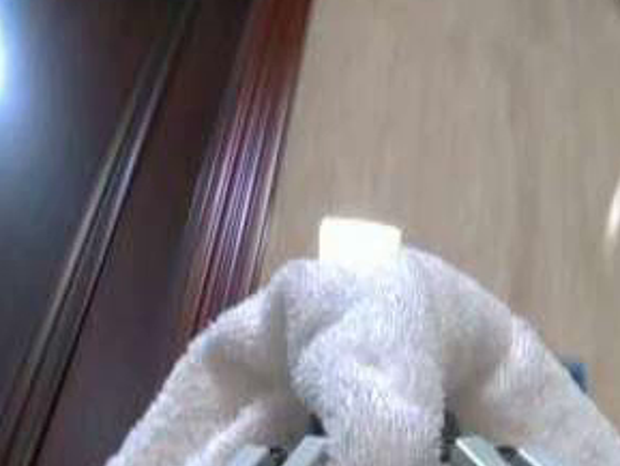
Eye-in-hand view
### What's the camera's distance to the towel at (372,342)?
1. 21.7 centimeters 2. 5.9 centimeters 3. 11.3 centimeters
1.

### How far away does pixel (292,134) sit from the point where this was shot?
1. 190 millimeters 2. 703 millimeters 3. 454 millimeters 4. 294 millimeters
2.

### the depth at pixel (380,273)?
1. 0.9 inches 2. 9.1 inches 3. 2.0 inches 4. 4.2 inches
2.

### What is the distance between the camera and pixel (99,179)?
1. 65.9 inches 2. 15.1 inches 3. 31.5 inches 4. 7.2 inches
3.

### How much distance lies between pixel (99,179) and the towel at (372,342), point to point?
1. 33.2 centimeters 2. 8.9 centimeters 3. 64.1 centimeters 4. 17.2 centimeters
3.

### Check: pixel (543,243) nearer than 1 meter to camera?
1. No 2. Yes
2.

